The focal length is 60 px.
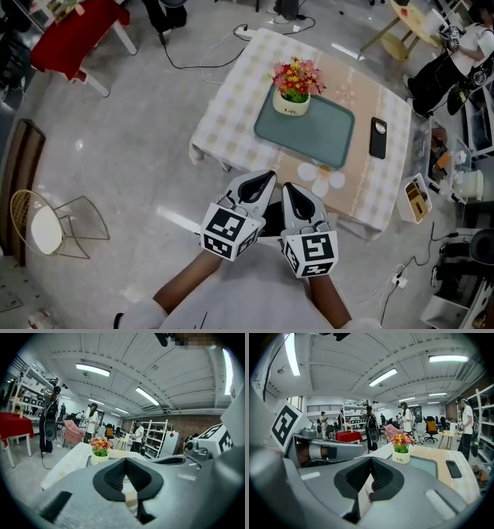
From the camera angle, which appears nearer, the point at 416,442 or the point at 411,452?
the point at 411,452

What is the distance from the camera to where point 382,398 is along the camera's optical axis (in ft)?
14.25

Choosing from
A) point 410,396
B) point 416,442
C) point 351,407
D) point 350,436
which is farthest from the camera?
point 410,396

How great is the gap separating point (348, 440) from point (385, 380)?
9.650 feet

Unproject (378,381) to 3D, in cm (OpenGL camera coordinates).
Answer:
(25.8, 174.9, -179.4)

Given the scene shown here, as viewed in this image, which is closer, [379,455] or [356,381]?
[379,455]

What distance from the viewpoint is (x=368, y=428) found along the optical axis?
178.2 cm

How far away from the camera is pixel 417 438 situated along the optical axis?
1.97 meters

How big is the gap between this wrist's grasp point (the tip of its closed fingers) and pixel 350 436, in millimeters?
1687

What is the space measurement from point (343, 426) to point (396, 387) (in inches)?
142.67

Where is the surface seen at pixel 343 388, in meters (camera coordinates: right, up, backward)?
(-1.482, 2.104, -2.459)

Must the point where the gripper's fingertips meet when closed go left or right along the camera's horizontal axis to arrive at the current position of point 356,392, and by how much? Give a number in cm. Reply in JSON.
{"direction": "left", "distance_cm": 91.4}

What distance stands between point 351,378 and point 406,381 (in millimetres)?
2524

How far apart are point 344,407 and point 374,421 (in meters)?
1.70

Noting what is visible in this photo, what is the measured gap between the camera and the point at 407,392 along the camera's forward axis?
3.34 m

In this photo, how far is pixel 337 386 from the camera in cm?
221.5

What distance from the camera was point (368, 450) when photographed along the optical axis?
6.478 ft

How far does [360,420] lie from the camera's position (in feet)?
10.18

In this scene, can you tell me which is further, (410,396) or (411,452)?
(410,396)

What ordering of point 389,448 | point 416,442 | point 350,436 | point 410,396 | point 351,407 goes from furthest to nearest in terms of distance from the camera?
point 410,396 → point 351,407 → point 416,442 → point 350,436 → point 389,448

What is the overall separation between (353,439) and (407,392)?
4476mm

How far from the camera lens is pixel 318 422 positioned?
2.59 meters

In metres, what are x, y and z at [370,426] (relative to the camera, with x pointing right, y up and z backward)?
(-0.033, 0.071, -1.745)

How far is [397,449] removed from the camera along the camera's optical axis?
361mm

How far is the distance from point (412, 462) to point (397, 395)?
4872 millimetres

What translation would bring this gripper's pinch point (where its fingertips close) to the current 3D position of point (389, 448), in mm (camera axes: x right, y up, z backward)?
(188, -151, -469)

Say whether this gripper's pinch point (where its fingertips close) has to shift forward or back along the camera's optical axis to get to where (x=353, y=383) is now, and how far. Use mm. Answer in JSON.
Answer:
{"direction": "forward", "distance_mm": 2153}
